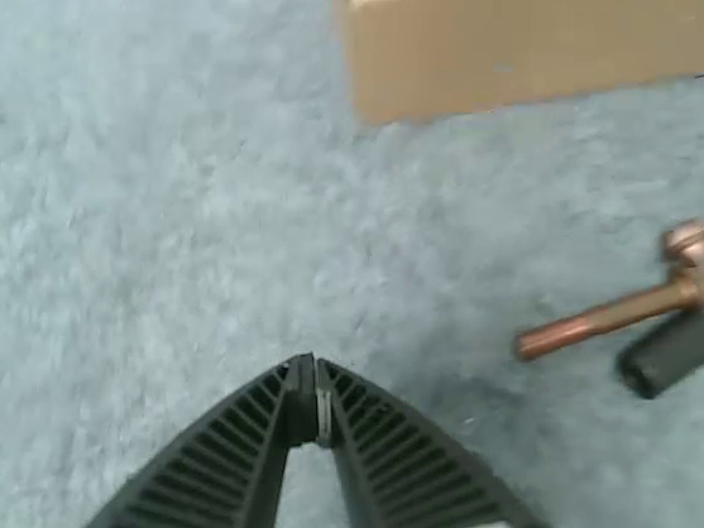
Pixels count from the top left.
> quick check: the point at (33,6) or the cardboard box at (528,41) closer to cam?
The cardboard box at (528,41).
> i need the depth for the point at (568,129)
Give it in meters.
0.263 m.
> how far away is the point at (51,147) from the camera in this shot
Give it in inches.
10.7 in.
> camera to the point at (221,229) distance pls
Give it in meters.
0.245 m.
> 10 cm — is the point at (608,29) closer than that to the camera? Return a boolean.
False
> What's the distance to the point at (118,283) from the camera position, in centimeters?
23.3 cm.
